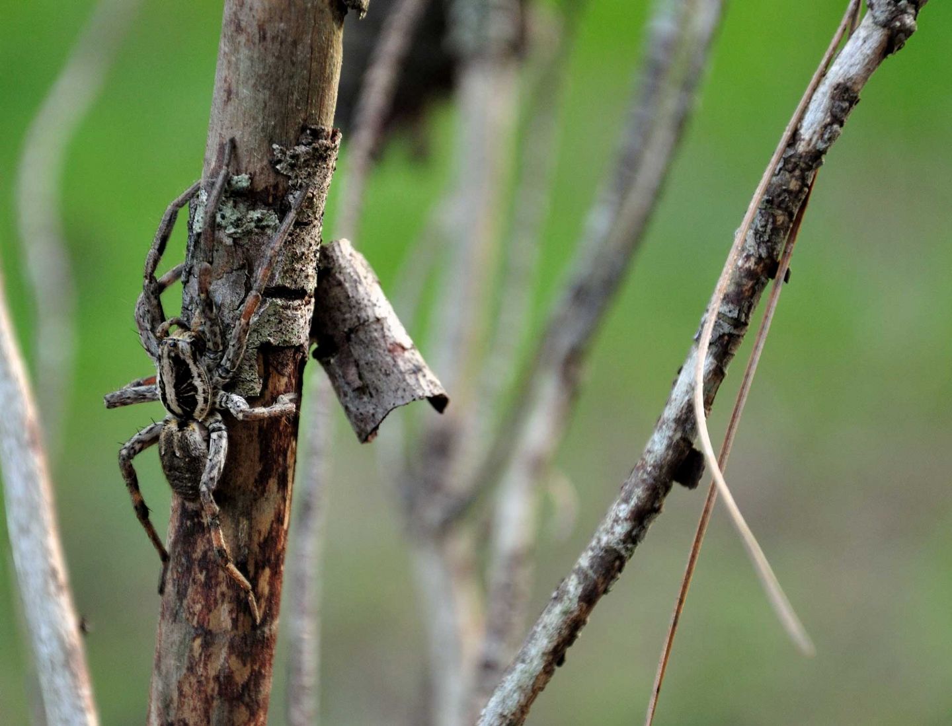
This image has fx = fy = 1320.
- 3D dist the curled bark strip seen at (367, 345) to the spider seen at (196, 380): 1.8 cm
- the curled bark strip seen at (367, 345) depth (from camera): 13.5 cm
- lens-to-spider seen at (196, 380) distance: 13.6 cm
